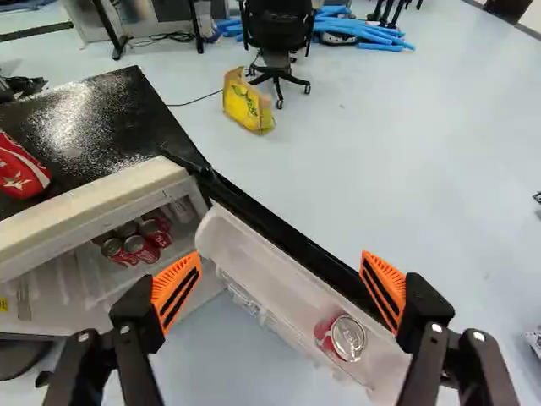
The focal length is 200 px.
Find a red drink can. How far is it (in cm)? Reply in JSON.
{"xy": [341, 337], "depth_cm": 28.7}
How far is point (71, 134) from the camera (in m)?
0.35
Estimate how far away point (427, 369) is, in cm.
8.7
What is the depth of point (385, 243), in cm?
116.8
